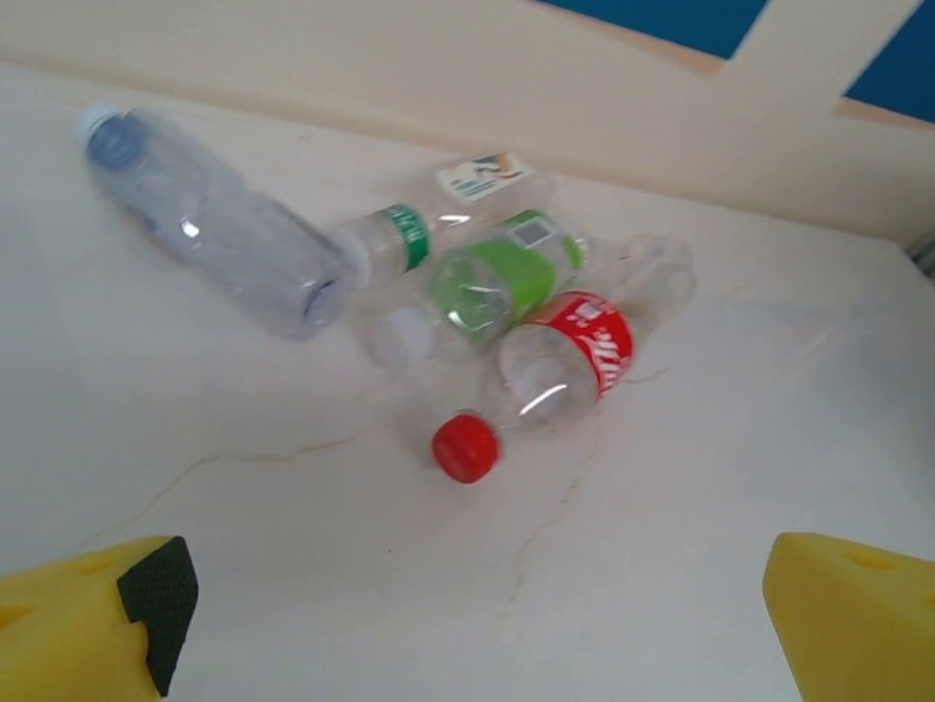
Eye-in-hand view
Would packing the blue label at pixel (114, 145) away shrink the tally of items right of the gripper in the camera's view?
no
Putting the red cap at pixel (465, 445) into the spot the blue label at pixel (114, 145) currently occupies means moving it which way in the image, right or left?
left
